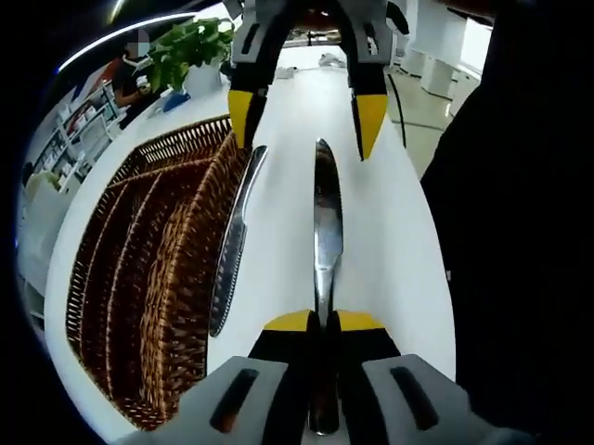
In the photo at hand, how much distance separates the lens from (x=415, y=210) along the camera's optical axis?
17.7 centimetres

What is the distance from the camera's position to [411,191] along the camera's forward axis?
7.51 inches

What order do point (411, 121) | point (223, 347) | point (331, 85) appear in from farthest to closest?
point (411, 121) → point (331, 85) → point (223, 347)

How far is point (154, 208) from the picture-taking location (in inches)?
6.16

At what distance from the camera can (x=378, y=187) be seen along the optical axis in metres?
0.194

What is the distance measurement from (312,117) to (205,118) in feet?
0.832

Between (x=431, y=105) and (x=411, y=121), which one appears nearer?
(x=411, y=121)

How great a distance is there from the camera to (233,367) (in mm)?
56

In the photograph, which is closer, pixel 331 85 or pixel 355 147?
pixel 355 147

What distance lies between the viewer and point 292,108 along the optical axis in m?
0.307

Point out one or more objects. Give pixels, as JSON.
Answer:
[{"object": "steel knife", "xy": [327, 222]}, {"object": "potted green plant", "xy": [190, 42]}, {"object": "brown wicker tray", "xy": [139, 269]}]

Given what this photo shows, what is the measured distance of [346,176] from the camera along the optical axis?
20.4 cm

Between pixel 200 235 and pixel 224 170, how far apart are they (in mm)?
70

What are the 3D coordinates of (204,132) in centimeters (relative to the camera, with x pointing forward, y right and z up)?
(22.2, -15.8, 13.7)

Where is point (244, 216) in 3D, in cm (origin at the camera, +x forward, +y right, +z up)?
(18.2, -6.9, 1.2)

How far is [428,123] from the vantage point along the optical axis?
5.257 feet

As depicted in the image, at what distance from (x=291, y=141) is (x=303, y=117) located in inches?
3.01

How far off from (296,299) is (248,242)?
0.220 feet
